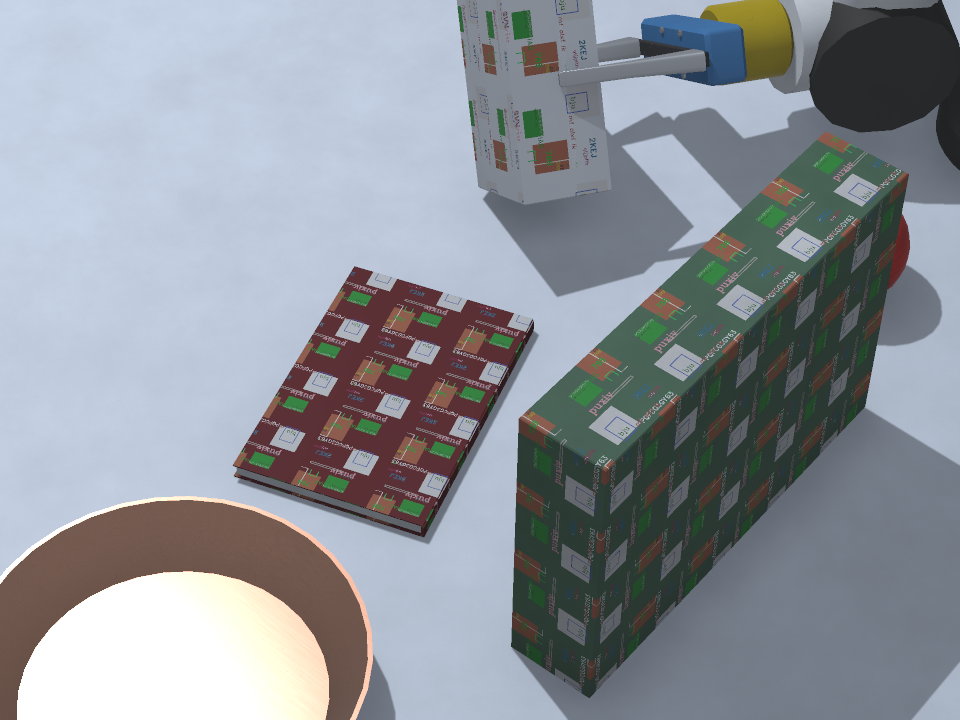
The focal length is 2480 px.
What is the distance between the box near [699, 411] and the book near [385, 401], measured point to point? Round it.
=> roughly 0.3 meters
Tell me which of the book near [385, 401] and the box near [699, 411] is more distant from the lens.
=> the book
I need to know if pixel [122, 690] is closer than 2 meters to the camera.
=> yes
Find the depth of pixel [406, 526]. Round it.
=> roughly 1.6 meters
